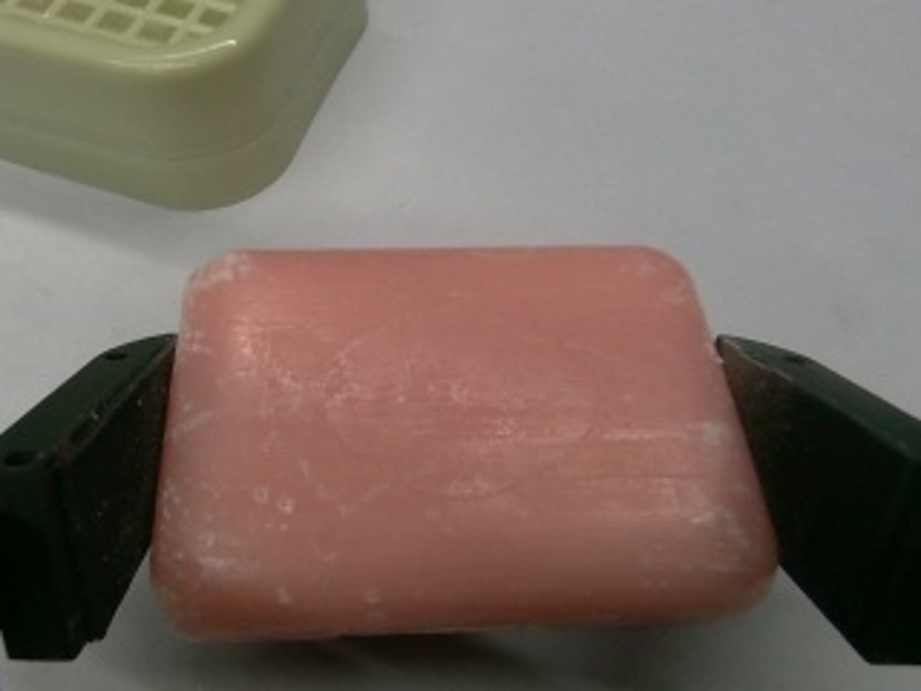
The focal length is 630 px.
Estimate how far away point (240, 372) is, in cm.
7.4
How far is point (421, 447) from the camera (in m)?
0.070
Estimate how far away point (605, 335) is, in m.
0.078
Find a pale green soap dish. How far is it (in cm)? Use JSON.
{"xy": [148, 96], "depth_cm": 10.7}
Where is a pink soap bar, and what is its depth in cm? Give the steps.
Location: (456, 462)
Edges: (165, 449), (737, 425)
Size in pixels = √((737 - 165)² + (449 - 425)²) = 573 px
Real size ≈ 6.7 cm
Depth = focal length · real size / size in pixels = 630 · 6.7 / 573 = 7.4 cm
